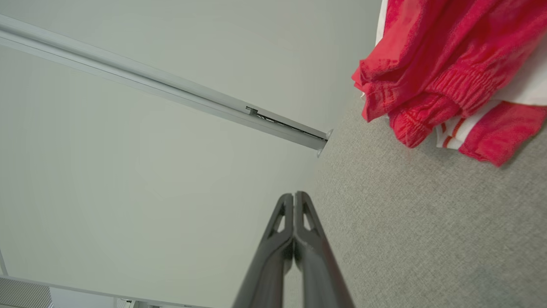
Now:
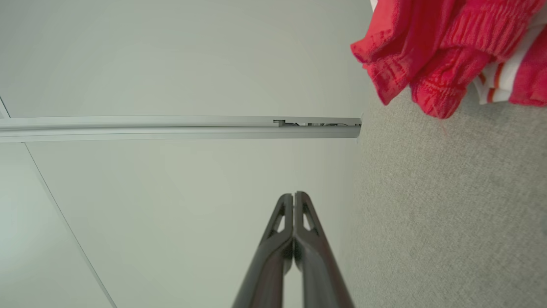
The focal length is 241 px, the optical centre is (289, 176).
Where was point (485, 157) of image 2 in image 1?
[427, 189]
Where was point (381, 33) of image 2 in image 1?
[388, 60]
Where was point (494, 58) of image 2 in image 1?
[460, 112]
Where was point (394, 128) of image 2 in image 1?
[360, 148]
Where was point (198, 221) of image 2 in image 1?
[133, 183]
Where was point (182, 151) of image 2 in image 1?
[140, 104]
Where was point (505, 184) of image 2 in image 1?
[437, 213]
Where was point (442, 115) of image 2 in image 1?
[409, 144]
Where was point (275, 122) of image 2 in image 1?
[248, 109]
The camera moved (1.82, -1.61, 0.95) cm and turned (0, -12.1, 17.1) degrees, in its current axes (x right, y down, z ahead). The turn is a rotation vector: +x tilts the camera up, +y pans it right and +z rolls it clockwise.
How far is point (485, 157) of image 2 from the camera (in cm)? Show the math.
In image 1: (427, 189)
Lens distortion: small
Without the rotation = (427, 189) rotated by (0, 12.1, -17.1) degrees = (502, 135)
Shift in y = 135 − 157 = -22 px
Pixels from centre = 135 − 176 = -41 px
Depth = (focal length × move down − pixels from centre × move ahead) ÷ shift = (241 × (-1.61) − (-41) × 0.95) ÷ (-22) = (-388.01 − (-38.95)) ÷ (-22) = -349.06 ÷ (-22) = 15.9 cm
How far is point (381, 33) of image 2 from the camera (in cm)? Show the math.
In image 1: (388, 60)
Lens distortion: small
Without the rotation = (388, 60) rotated by (0, 12.1, -17.1) degrees = (408, 14)
Shift in x = 408 − 381 = 27 px
Pixels from centre = 408 − 289 = 119 px
Depth = (focal length × move right − pixels from centre × move ahead) ÷ shift = (241 × 1.82 − 119 × 0.95) ÷ 27 = (438.62 − 113.05) ÷ 27 = 325.57 ÷ 27 = 12.1 cm
